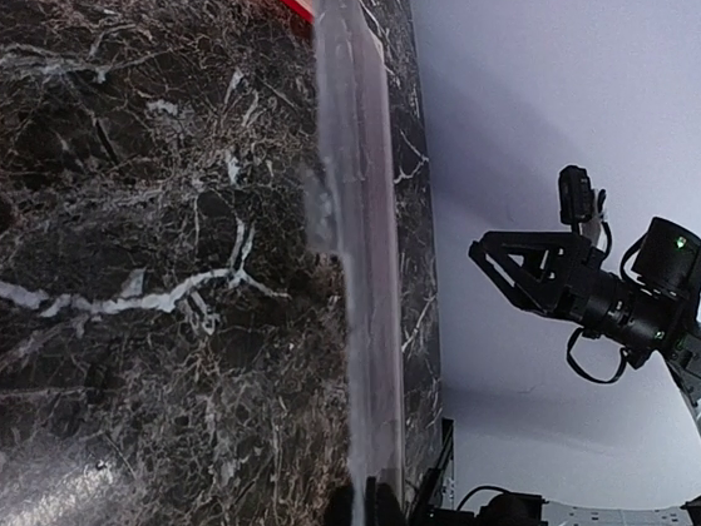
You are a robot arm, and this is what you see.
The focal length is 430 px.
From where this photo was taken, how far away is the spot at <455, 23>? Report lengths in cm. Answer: 56.1
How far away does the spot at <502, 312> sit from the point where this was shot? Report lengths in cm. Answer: 60.0
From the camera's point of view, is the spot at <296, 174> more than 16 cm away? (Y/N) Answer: Y
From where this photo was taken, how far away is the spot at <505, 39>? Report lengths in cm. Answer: 53.8
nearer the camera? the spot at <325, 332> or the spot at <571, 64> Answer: spot at <325, 332>
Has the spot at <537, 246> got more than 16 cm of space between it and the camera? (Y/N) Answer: Y
